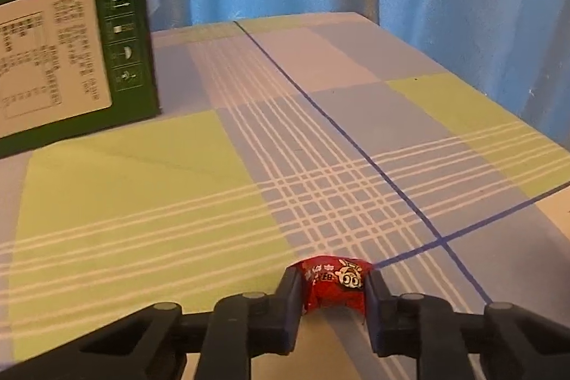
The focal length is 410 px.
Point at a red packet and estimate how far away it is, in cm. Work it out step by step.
Location: (332, 281)
Opposite edges: (331, 306), (334, 256)
Size in the image = √((334 - 331)² + (306 - 256)²) = 50 px
True size ≈ 1.9 cm
Distance from the camera = focal length × true size / size in the image = 410 × 1.9 / 50 = 15.6 cm
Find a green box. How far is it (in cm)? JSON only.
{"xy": [39, 55], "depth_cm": 21.0}
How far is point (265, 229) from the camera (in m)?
0.20
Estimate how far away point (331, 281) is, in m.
0.14
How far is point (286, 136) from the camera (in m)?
0.27
